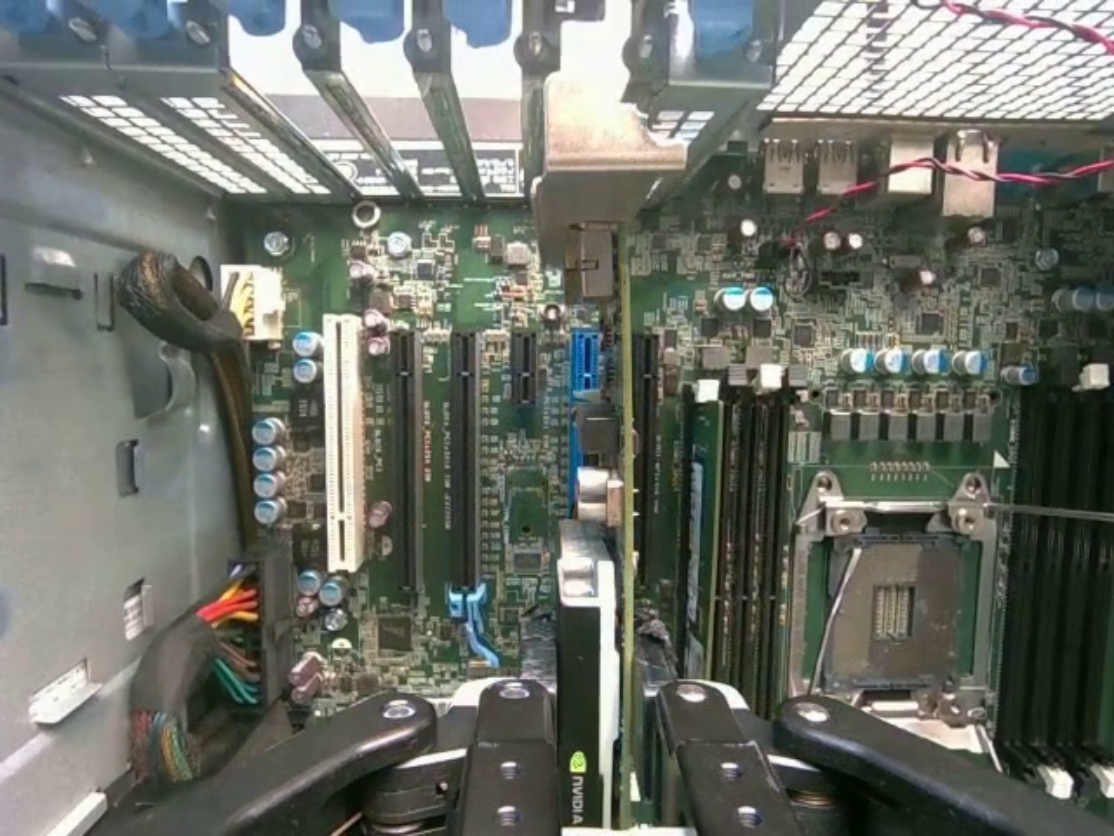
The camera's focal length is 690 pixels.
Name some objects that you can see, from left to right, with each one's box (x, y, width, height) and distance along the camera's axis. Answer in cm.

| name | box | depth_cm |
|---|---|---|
| black cable bundle | [117, 253, 139, 292] | 17.2 |
| black cable bundle | [129, 610, 90, 172] | 18.2 |
| green motherboard | [238, 185, 874, 533] | 24.4 |

